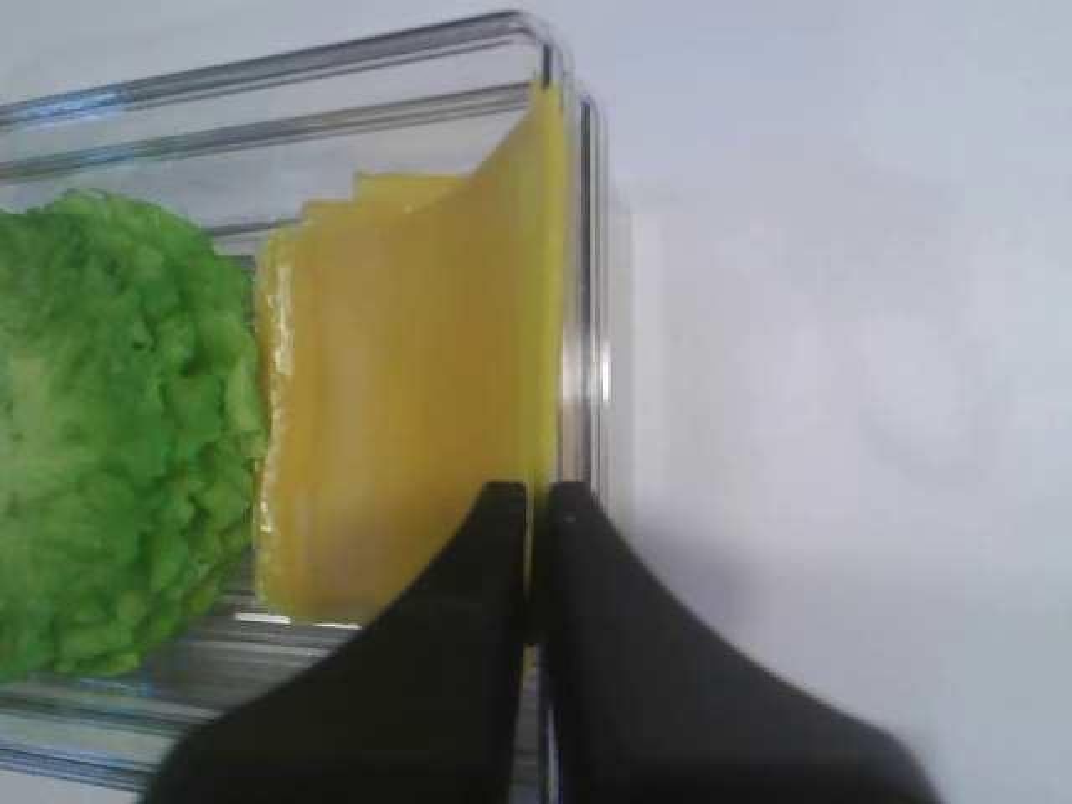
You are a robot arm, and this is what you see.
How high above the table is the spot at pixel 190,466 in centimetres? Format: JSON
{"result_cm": 3.6}
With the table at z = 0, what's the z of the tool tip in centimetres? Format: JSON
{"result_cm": 7.5}
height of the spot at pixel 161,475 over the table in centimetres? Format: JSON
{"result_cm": 3.7}
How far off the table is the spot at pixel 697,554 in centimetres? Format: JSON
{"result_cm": 0.0}
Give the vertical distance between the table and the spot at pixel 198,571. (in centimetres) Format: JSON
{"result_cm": 3.2}
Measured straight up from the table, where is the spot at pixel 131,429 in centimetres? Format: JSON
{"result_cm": 3.7}
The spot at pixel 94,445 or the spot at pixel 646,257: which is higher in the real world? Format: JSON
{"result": "spot at pixel 94,445"}
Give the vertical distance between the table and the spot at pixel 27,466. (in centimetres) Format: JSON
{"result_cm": 4.1}
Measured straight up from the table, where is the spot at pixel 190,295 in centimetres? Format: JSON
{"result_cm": 3.4}
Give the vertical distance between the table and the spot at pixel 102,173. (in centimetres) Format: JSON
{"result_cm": 2.5}
